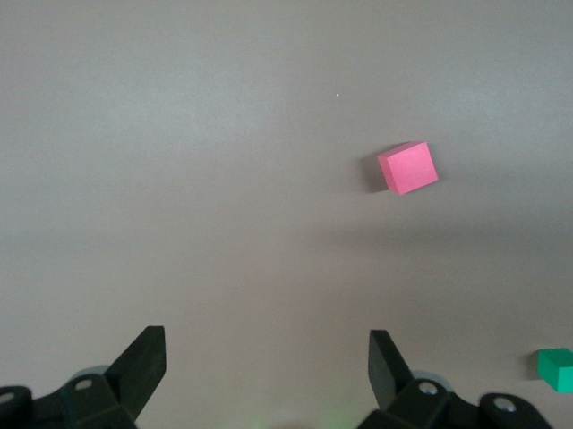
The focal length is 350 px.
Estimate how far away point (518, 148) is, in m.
0.54
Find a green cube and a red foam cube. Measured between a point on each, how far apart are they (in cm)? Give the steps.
Green cube: pixel (553, 361), depth ~ 58.9 cm
Red foam cube: pixel (408, 169), depth ~ 49.3 cm
Gap in the image plane ~ 42.4 cm
Depth gap = 58.9 - 49.3 = 9.6 cm
Distance = sqrt(gap in the image plane**2 + depth gap**2) = sqrt(42.4**2 + 9.6**2) = 43.5 cm
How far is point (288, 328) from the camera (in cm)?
61.9
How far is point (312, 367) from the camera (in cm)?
63.6
